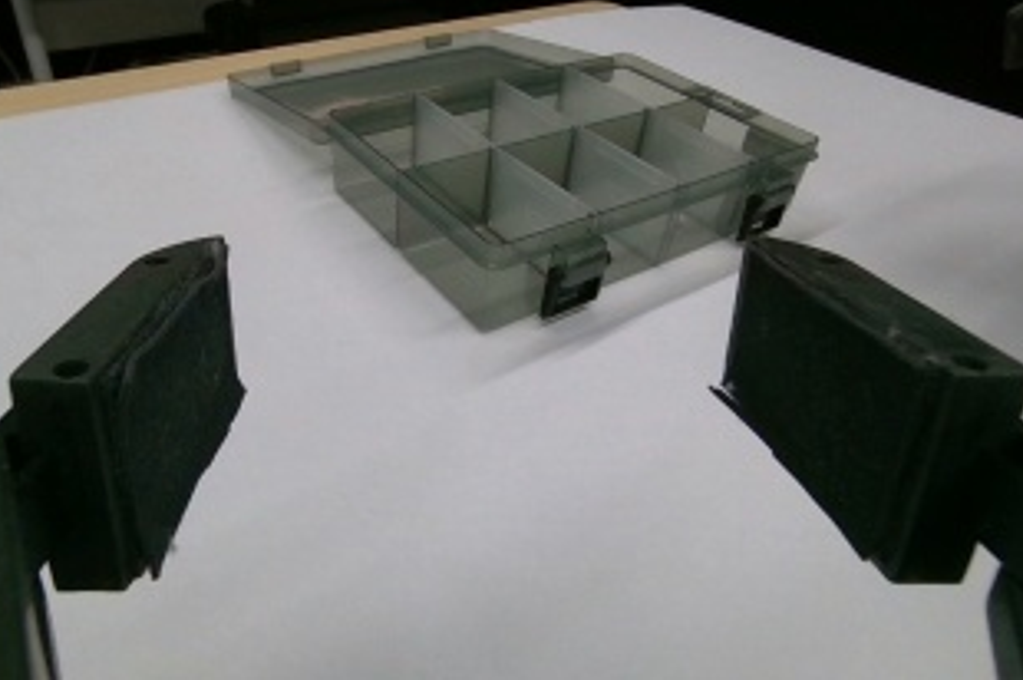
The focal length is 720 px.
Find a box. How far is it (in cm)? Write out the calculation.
Pixel: (582, 170)
Endpoints: (352, 202), (794, 125)
Span in pixels = √((794 − 352)² + (202 − 125)²) = 449 px
True span ≈ 21.9 cm
Depth = focal length × true span ÷ span in pixels = 720 × 21.9 ÷ 449 = 35.1 cm
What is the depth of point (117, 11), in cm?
156.8
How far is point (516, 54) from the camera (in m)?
0.503
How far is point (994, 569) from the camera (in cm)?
20.5
